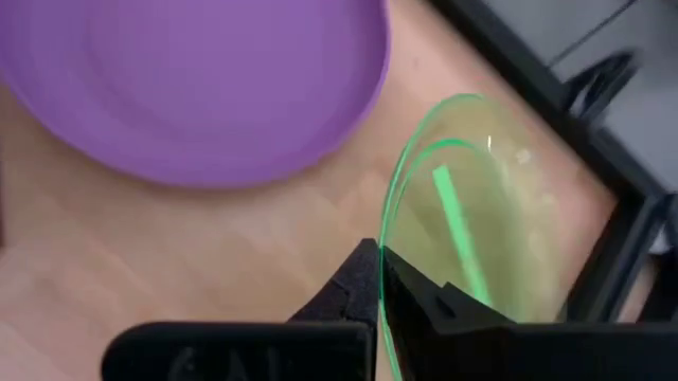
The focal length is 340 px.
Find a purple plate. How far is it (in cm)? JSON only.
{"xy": [191, 86], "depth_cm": 17.4}
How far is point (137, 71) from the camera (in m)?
0.168
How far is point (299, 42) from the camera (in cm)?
19.2
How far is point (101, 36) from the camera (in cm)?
16.6
